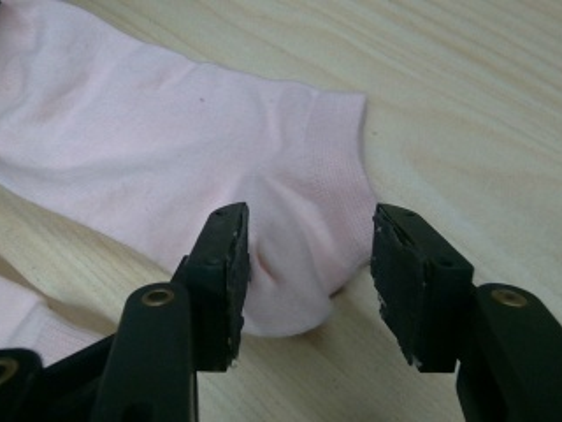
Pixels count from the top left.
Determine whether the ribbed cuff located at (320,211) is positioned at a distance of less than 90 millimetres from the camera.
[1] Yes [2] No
2
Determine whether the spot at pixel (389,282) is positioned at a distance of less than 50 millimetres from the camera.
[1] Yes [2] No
2
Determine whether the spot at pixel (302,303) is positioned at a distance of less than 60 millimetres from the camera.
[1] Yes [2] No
2
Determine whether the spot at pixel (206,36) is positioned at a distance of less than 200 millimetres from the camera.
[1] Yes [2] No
1
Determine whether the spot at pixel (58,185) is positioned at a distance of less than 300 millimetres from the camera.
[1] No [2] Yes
2
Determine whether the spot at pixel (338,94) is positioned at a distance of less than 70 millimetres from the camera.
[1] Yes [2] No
2
